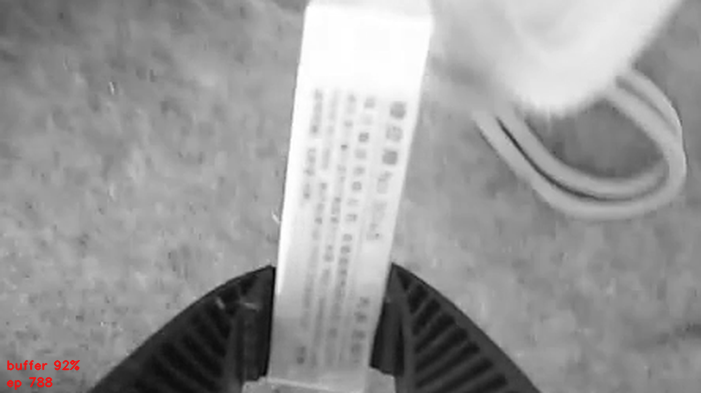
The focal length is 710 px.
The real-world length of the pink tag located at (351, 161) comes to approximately 68 mm.
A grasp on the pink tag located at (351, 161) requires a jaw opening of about 19 mm.
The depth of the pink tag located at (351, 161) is 113 mm.
